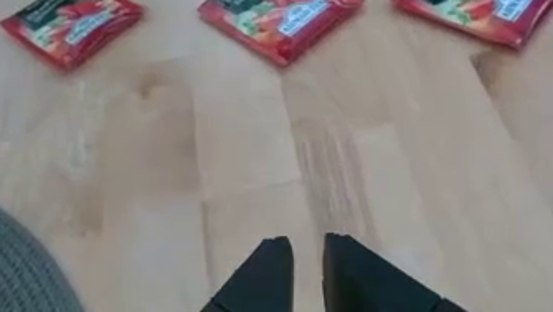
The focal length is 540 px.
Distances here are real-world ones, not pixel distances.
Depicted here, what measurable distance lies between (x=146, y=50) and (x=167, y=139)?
0.070m

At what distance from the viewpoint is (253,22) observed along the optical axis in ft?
0.985

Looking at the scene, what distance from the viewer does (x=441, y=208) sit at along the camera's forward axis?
8.78 inches

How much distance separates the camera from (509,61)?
0.859 ft

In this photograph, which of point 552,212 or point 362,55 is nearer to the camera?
point 552,212

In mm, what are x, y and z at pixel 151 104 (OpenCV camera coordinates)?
(-67, -27, 280)

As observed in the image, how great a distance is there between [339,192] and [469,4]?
13.0 cm

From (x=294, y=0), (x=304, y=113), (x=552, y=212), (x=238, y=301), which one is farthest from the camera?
(x=294, y=0)

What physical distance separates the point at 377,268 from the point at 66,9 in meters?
0.308

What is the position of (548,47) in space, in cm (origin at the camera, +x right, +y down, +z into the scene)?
(13.2, -5.3, 26.4)

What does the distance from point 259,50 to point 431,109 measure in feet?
0.312

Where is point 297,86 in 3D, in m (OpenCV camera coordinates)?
(0.010, -0.035, 0.273)

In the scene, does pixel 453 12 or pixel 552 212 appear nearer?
pixel 552 212

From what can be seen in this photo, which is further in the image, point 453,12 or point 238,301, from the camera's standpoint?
point 453,12

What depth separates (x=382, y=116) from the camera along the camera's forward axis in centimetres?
25.5

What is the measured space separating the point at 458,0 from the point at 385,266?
23.4 cm

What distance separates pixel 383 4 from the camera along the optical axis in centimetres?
29.9

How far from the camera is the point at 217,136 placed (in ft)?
0.857

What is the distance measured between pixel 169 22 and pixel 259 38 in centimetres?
6.3

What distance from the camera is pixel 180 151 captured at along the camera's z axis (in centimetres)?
26.0

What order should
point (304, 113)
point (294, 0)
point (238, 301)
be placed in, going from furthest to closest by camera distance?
point (294, 0), point (304, 113), point (238, 301)

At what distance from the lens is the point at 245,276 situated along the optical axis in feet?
0.274

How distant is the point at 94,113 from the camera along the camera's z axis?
0.283m
